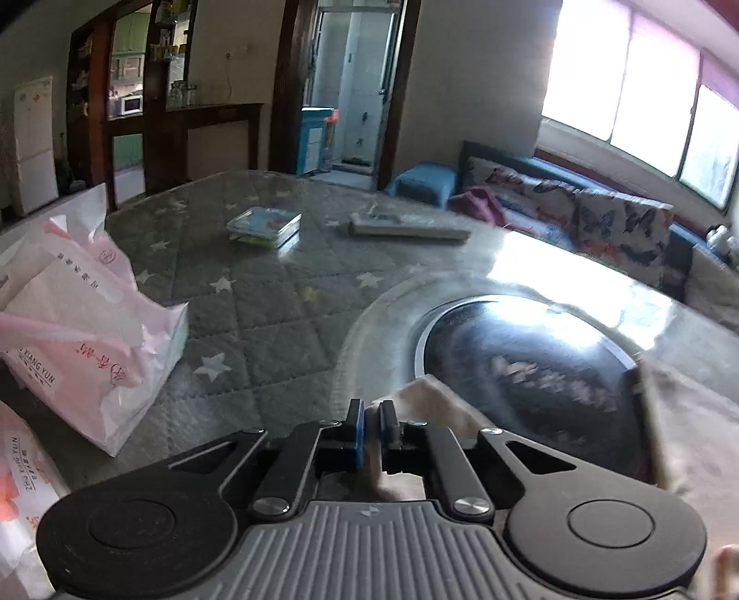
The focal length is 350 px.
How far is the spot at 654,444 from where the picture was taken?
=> That's 0.184 metres.
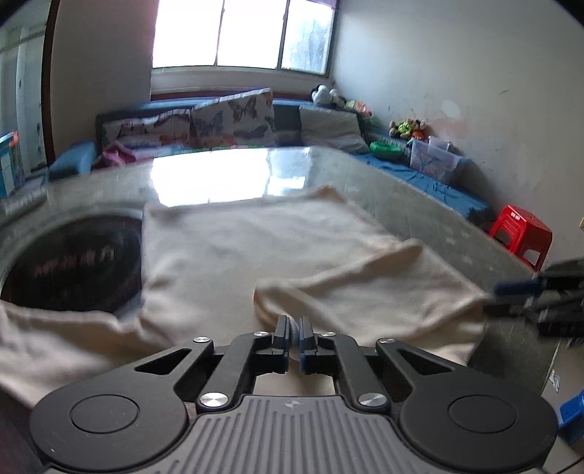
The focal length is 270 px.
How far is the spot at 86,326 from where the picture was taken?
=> That's 0.158 metres.
